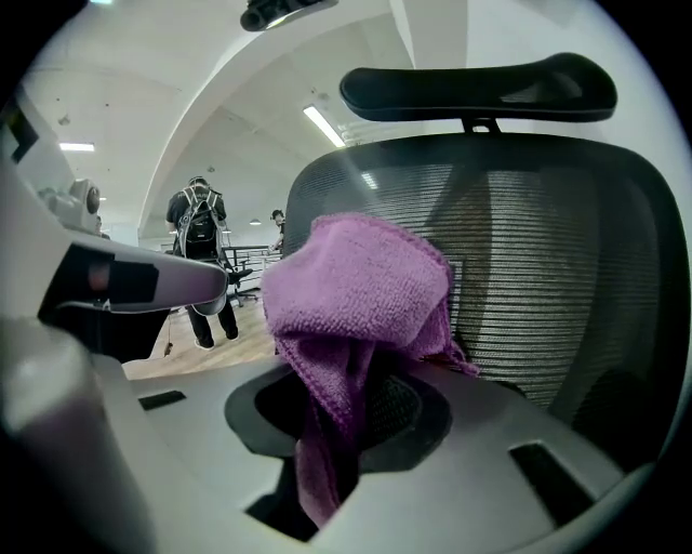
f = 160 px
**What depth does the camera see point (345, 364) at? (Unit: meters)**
0.070 meters

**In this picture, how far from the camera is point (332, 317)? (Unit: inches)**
2.2 inches

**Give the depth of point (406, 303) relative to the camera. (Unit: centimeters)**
5.9 centimeters

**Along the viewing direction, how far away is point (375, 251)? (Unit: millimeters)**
66 millimeters

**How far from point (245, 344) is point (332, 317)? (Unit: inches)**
68.9 inches

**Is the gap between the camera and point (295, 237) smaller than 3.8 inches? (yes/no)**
no

